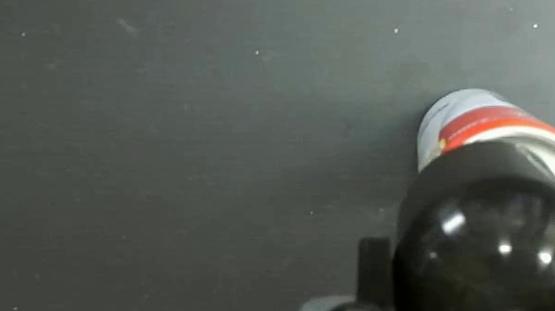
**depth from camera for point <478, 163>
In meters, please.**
That's 0.162 meters.

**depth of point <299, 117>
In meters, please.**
About 0.343 meters from the camera.

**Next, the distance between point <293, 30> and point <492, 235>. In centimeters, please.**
I get 21.3 centimeters.

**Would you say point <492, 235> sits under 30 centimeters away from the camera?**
Yes

